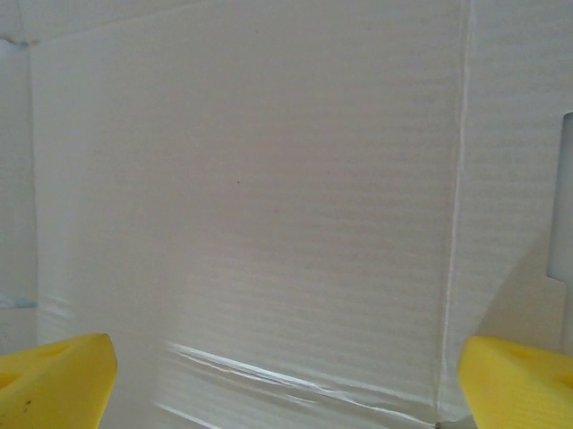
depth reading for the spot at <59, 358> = 7.5 centimeters.
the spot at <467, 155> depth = 9.1 centimeters.
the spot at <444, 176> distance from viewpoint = 9.4 centimeters.
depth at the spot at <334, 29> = 10.4 centimeters.
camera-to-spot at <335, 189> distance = 10.6 centimeters.
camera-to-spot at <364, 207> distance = 10.3 centimeters.
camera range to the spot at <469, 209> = 9.2 centimeters.
